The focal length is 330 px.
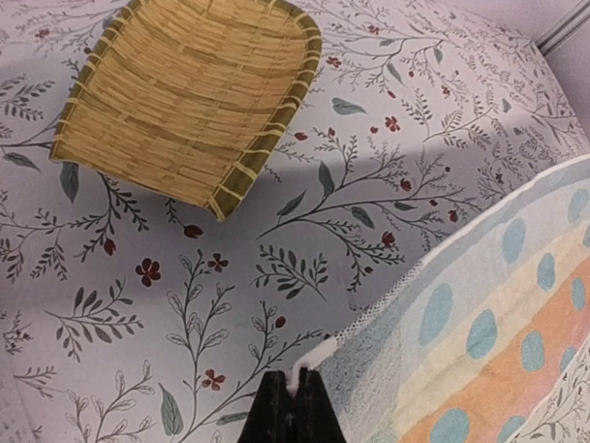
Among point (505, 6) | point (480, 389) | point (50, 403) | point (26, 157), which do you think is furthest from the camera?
point (505, 6)

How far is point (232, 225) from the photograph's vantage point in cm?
21.7

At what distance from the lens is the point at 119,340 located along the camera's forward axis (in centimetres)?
17.6

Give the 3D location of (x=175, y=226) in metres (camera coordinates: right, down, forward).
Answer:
(-0.078, 0.003, 0.207)

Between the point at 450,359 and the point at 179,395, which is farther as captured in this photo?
the point at 450,359

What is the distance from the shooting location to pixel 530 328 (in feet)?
0.870

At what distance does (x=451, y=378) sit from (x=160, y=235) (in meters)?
0.245

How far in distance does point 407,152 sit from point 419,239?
0.079 meters

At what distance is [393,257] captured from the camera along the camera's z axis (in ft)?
0.802

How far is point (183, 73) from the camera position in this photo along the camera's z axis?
23.1cm

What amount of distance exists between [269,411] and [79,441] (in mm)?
180

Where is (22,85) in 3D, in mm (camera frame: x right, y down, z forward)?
(-231, -114, 197)

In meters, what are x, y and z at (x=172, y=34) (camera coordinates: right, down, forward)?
(-0.102, -0.157, 0.234)

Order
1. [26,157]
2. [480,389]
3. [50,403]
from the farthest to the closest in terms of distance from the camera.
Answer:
[480,389] → [26,157] → [50,403]

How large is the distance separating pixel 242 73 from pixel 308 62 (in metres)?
0.053

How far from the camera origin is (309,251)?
22.7 centimetres

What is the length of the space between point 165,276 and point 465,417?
0.853 ft

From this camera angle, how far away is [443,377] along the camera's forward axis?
225mm

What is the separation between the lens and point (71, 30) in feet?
0.731

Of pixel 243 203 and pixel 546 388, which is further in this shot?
pixel 546 388

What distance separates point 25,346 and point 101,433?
7.4 cm

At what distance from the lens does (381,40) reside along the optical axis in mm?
319

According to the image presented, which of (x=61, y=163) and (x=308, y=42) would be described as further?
(x=308, y=42)
